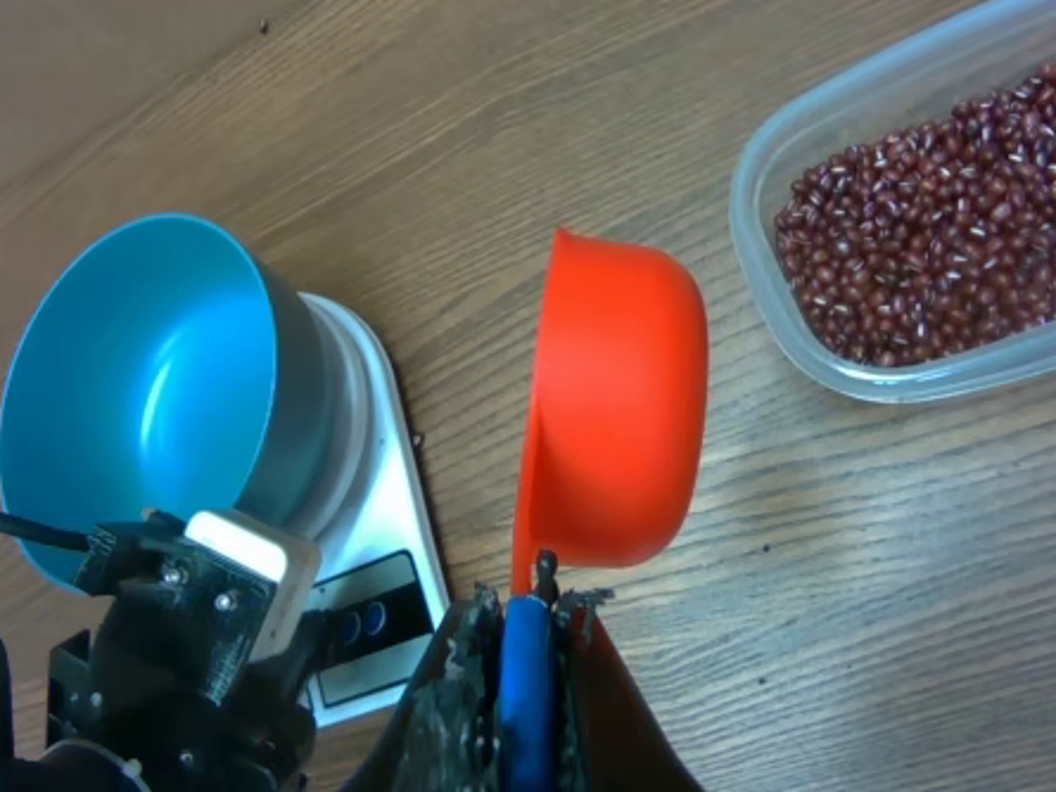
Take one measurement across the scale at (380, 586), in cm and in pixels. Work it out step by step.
Physical size ≈ 19.2 cm
Opposite edges: (347, 310), (380, 707)
Size in the image = sqrt((380 - 347)^2 + (707 - 310)^2) = 398 px
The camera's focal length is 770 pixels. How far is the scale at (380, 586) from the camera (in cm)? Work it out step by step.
Distance from the camera = focal length * physical size / size in the image = 770 * 19.2 / 398 = 37.1 cm
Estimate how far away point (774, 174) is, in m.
0.288
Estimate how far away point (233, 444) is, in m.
0.389
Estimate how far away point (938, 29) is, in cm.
26.3
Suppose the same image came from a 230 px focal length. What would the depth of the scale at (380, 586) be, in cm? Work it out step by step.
Distance from the camera = focal length * physical size / size in the image = 230 * 19.2 / 398 = 11.1 cm
